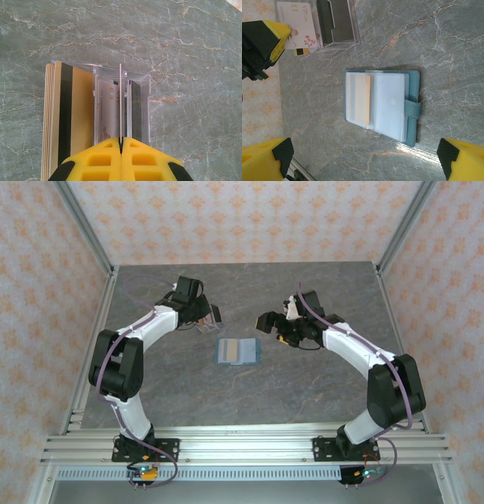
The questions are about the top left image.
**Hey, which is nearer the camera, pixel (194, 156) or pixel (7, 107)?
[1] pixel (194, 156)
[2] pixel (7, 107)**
2

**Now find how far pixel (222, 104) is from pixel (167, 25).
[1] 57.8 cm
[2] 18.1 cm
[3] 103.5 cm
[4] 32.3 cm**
2

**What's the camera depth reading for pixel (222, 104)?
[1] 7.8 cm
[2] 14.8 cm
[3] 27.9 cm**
3

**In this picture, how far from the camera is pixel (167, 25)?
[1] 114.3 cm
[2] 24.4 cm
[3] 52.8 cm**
2

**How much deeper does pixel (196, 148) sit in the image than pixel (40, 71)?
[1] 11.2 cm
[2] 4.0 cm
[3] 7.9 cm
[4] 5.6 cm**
3

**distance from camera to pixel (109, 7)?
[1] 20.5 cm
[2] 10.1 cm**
1

